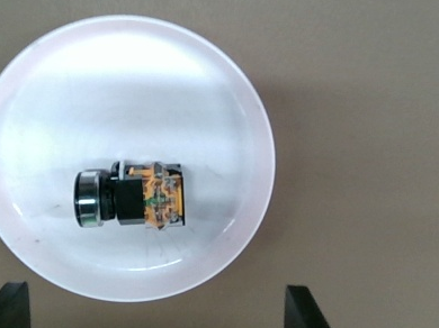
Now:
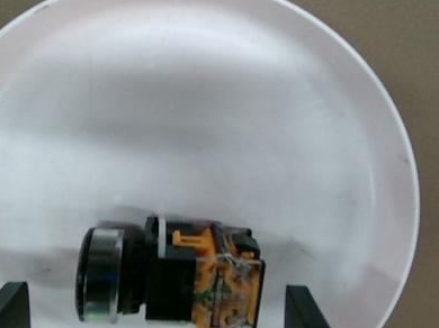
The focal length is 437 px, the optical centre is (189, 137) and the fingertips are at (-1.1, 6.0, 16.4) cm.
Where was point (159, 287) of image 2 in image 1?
[122, 198]
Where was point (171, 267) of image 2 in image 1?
[128, 185]
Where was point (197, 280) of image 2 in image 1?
[144, 191]
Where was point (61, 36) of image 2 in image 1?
[48, 59]
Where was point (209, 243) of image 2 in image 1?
[151, 171]
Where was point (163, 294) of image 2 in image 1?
[125, 202]
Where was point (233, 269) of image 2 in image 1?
[165, 182]
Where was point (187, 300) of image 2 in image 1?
[140, 205]
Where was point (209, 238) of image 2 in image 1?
[152, 169]
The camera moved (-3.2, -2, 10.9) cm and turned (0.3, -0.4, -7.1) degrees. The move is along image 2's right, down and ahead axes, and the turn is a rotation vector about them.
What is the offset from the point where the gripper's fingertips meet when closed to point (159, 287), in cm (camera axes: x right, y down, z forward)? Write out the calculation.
Match in image 1: (122, 198)
Lens distortion: small
With the camera's turn undone = (122, 198) rotated by (-0.3, 0.4, 7.1) degrees = (118, 192)
Disparity in y = 192 − 287 = -95 px
Pixels from centre = 192 − 137 = 55 px
Depth = (focal length × move down − pixels from centre × move ahead) / disparity = (437 × (-2) − 55 × 10.9) / (-95) = (-874 − 599.5) / (-95) = -1473.5 / (-95) = 15.5 cm
Right of the camera = (x − centre x) × depth / focal length = (159 − 189) × 15.5 / 437 = -1.1 cm
Down from the camera = (y − centre y) × depth / focal length = (287 − 137) × 15.5 / 437 = 5.3 cm
From the fingertips = (right, down, depth) − fingertips = (-1.1, 5.3, 15.5) − (-1.1, 6.0, 16.4) = (0.0, -0.7, -0.9) cm
Is that point where the fingertips would close? yes
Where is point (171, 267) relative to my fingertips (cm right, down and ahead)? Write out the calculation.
Match in image 1: (128, 185)
Lens distortion: small
With the camera's turn undone = (128, 185) rotated by (-0.3, 0.4, 7.1) degrees = (125, 180)
Disparity in y = 180 − 267 = -87 px
Pixels from centre = 180 − 137 = 43 px
Depth = (focal length × move down − pixels from centre × move ahead) / disparity = (437 × (-2) − 43 × 10.9) / (-87) = (-874 − 468.7) / (-87) = -1342.7 / (-87) = 15.4 cm
Right of the camera = (x − centre x) × depth / focal length = (171 − 189) × 15.4 / 437 = -0.6 cm
Down from the camera = (y − centre y) × depth / focal length = (267 − 137) × 15.4 / 437 = 4.6 cm
From the fingertips = (right, down, depth) − fingertips = (-0.6, 4.6, 15.4) − (-1.1, 6.0, 16.4) = (0.5, -1.4, -1.0) cm
Is that point where the fingertips would close? maybe
